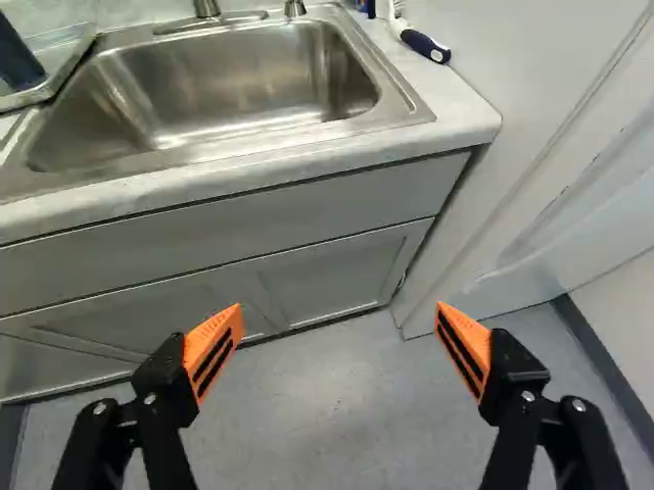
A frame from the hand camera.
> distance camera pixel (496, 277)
around 20.4 inches
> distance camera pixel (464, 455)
around 33.5 inches
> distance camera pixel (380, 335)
around 41.9 inches
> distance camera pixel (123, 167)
around 11.9 inches
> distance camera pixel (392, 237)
around 21.7 inches
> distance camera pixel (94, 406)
around 3.9 inches
